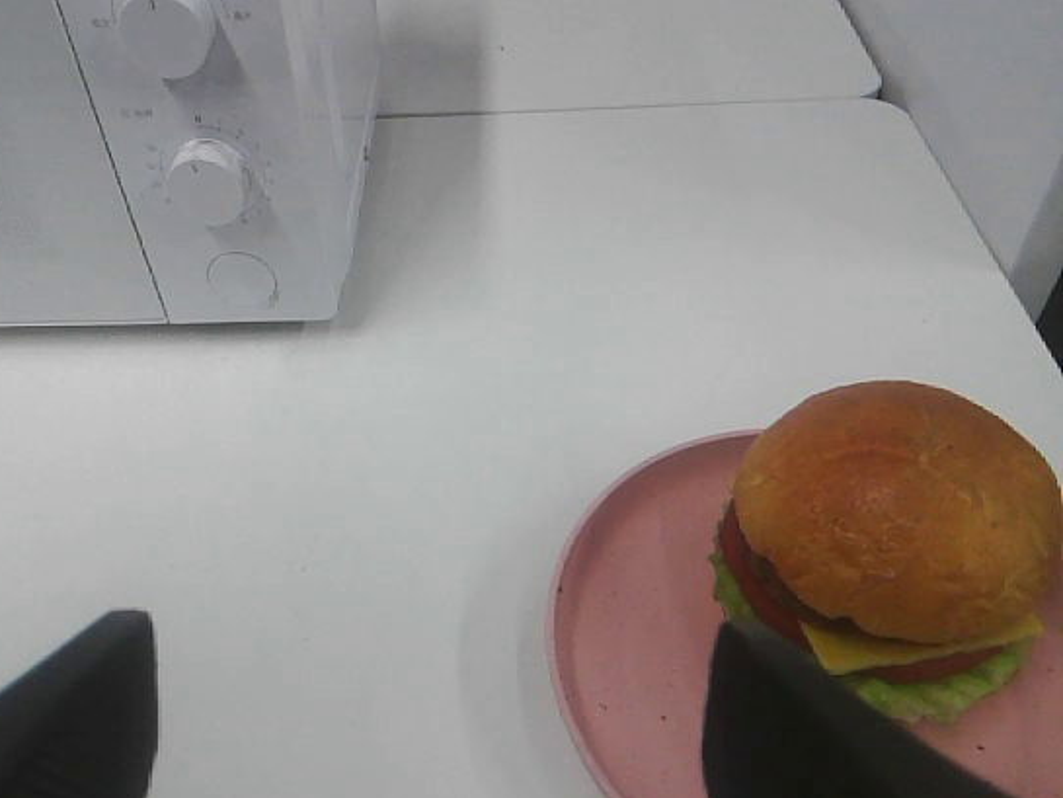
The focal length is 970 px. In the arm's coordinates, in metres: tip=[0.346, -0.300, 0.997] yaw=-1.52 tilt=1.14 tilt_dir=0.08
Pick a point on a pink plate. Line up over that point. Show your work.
Pink plate: pixel (632, 642)
Going straight down, the gripper lands: below the picture
Offset right in the picture ≈ 0.071 m
Offset up in the picture ≈ 0.148 m
Picture right, in the arm's axes = (cos(yaw), sin(yaw)) = (cos(-1.52), sin(-1.52)) = (0.051, -0.999)
Picture up, in the arm's axes = (-sin(yaw), cos(yaw)) = (0.999, 0.051)
Move = offset right × picture right + offset up × picture up = 0.071 × (0.051, -0.999) + 0.148 × (0.999, 0.051) = (0.151, -0.063) m
New position = tip + move = (0.346, -0.300) + (0.151, -0.063) = (0.497, -0.363) m
Distance to move = √(0.151² + (-0.063)²) = 0.164 m
Lined up already (within 0.02 m)? 0.164 ≥ 0.02, so no
